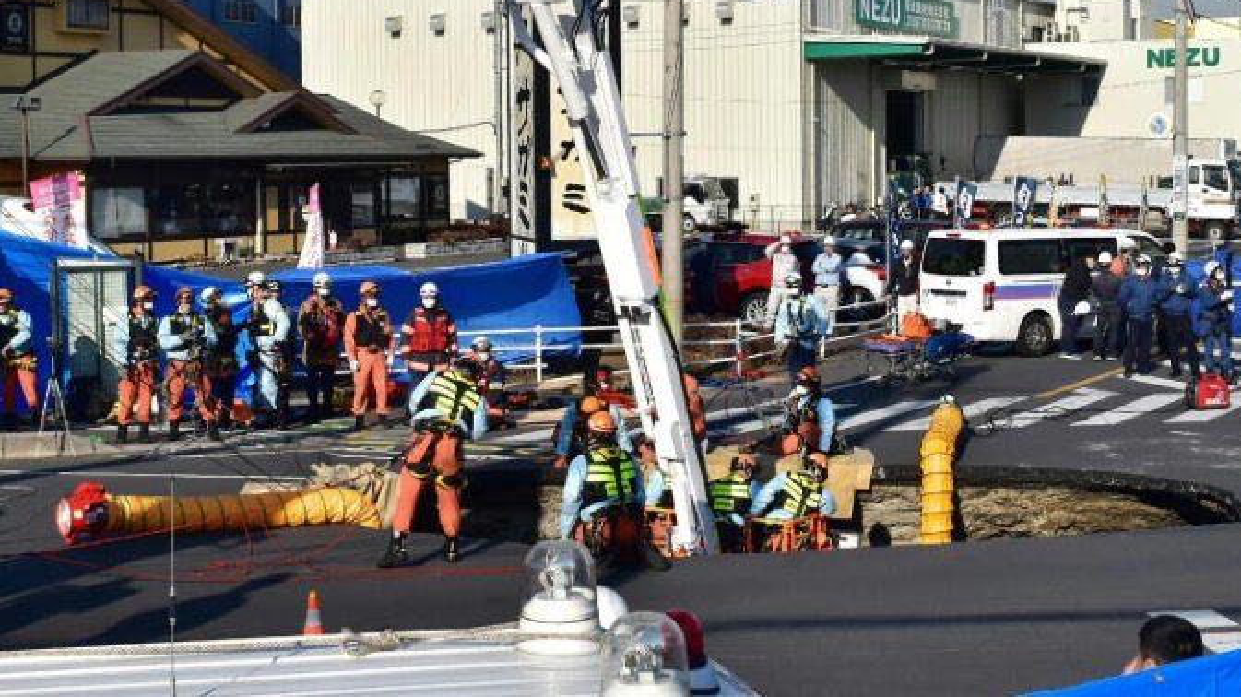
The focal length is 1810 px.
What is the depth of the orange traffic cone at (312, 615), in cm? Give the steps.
Edges: (314, 588), (308, 636)
Physical size ≈ 24.1 cm
Size in the image = √((314 − 308)² + (636 − 588)²) = 48 px
Depth = focal length × physical size / size in the image = 1810 × 24.1 / 48 = 908.8 cm
